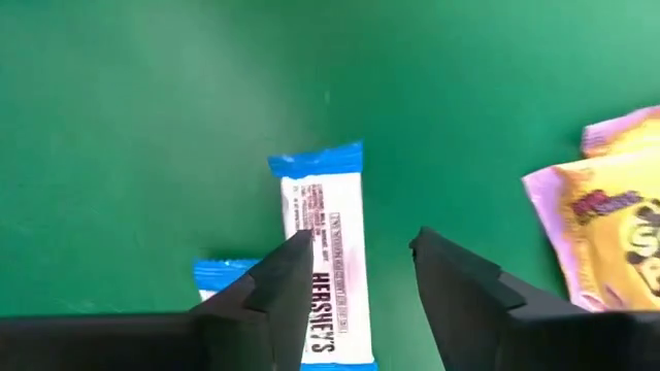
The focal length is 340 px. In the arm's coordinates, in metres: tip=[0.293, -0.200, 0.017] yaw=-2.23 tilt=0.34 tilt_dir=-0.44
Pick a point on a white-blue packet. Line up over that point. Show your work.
White-blue packet: pixel (332, 257)
Going straight down, the gripper lands at: (367, 235)
Error right in the image: about -0.012 m
Error up in the image: about -0.008 m
Image right, in the arm's axes = (cos(yaw), sin(yaw)) = (cos(-2.23), sin(-2.23)) = (-0.612, -0.790)
Image up, in the arm's axes = (-sin(yaw), cos(yaw)) = (0.790, -0.612)
Move = error right * image right + error up * image up = -0.012 * (-0.612, -0.790) + (-0.008) * (0.790, -0.612) = (0.001, 0.014) m
New position = tip + move = (0.293, -0.200) + (0.001, 0.014) = (0.294, -0.186) m
Length of the move = sqrt(0.001^2 + 0.014^2) = 0.014 m
Lined up to begin with (within 0.02 m)? 0.014 < 0.02, so yes
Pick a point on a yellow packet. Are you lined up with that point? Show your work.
Yellow packet: pixel (608, 215)
Going straight down, the gripper lands at: (367, 235)
Error right in the image: about 0.082 m
Error up in the image: about 0.008 m
Image right, in the arm's axes = (cos(yaw), sin(yaw)) = (cos(-2.23), sin(-2.23)) = (-0.612, -0.790)
Image up, in the arm's axes = (-sin(yaw), cos(yaw)) = (0.790, -0.612)
Move = error right * image right + error up * image up = 0.082 * (-0.612, -0.790) + 0.008 * (0.790, -0.612) = (-0.044, -0.070) m
New position = tip + move = (0.293, -0.200) + (-0.044, -0.070) = (0.249, -0.270) m
Length of the move = sqrt((-0.044)^2 + (-0.070)^2) = 0.083 m
Lined up (within 0.02 m)? 0.083 >= 0.02, so no
